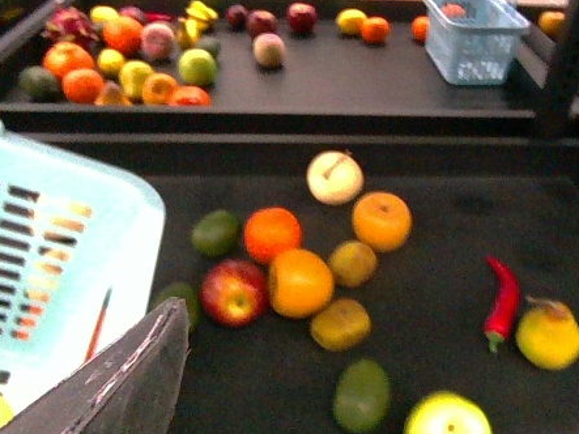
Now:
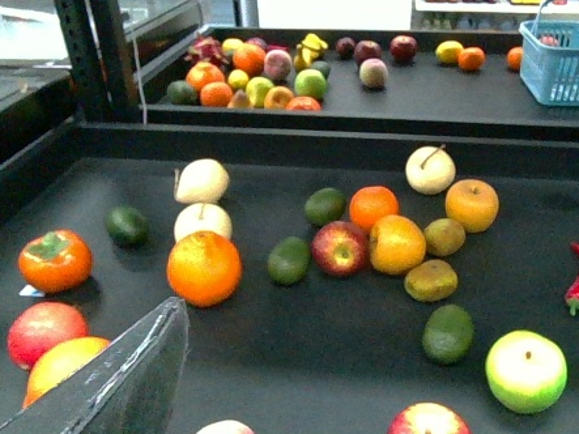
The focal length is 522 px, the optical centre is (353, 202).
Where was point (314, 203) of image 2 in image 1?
[203, 231]
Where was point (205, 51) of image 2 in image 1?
[67, 26]
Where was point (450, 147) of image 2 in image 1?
[355, 148]
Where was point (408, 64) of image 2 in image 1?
[308, 35]
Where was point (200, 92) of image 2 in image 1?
[62, 81]
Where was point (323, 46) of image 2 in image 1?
[211, 15]
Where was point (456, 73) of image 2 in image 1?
[360, 47]
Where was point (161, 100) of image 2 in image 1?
[10, 93]
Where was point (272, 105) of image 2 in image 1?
[152, 97]
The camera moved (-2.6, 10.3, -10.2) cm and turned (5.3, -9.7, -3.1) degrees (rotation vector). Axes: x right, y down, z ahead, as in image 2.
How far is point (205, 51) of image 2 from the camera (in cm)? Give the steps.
Same point in image 1: (67, 26)
Lens distortion: small
Without the rotation = (67, 26) rotated by (-5.3, 9.7, 3.1) degrees = (186, 77)
Shift in y = 77 − 51 = 26 px
Pixels from centre = 77 − 202 = -125 px
Depth = (focal length × move down − pixels from centre × move ahead) / shift = (522 × 10.3 − (-125) × (-10.2)) / 26 = (5376.6 − 1275) / 26 = 4101.6 / 26 = 157.8 cm
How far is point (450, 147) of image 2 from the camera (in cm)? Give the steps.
Same point in image 1: (355, 148)
Lens distortion: small
Without the rotation = (355, 148) rotated by (-5.3, 9.7, 3.1) degrees = (446, 199)
Shift in y = 199 − 147 = 52 px
Pixels from centre = 199 − 202 = -3 px
Depth = (focal length × move down − pixels from centre × move ahead) / shift = (522 × 10.3 − (-3) × (-10.2)) / 52 = (5376.6 − 30.6) / 52 = 5346 / 52 = 102.8 cm
